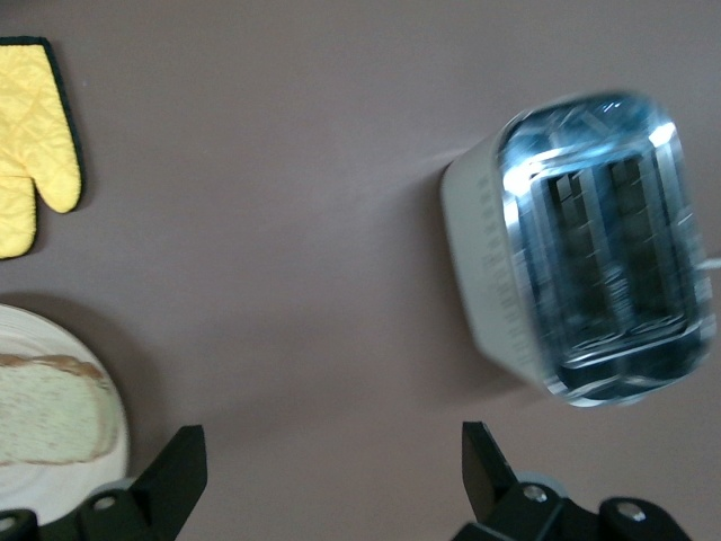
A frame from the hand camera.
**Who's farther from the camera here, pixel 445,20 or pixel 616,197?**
pixel 445,20

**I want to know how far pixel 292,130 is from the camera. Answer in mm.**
496mm

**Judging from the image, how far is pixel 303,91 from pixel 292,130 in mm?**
46mm

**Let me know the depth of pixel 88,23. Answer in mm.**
472mm

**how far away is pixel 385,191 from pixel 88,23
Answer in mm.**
374mm

